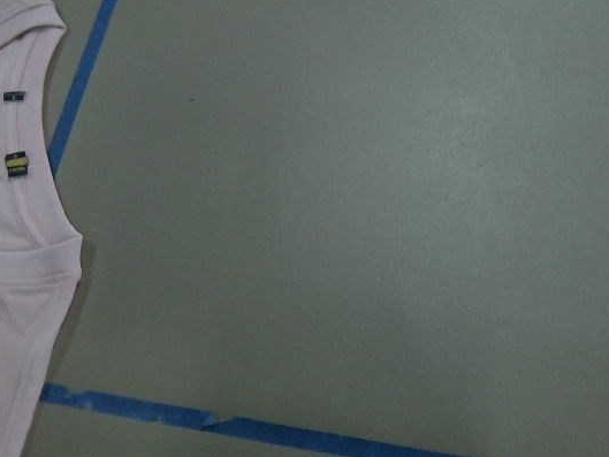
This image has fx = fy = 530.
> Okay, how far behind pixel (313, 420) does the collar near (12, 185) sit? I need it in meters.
0.05
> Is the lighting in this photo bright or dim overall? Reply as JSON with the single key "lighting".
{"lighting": "dim"}
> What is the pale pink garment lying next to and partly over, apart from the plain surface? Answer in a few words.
Strips of blue tape
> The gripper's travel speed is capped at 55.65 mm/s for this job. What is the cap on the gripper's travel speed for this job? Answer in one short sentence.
The travel speed is capped at 55.65 mm/s.
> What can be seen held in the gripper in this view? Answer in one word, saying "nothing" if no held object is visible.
Nothing
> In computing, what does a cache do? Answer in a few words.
Stores data for faster access
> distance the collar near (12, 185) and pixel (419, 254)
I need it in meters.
0.25
